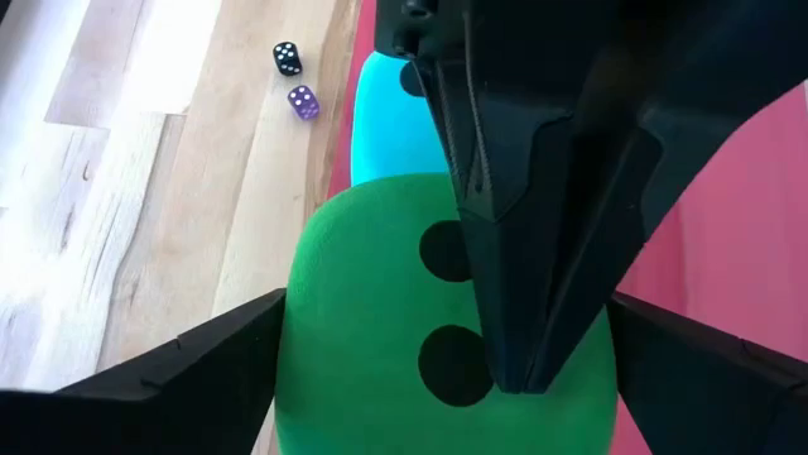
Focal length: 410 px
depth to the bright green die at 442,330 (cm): 8.8
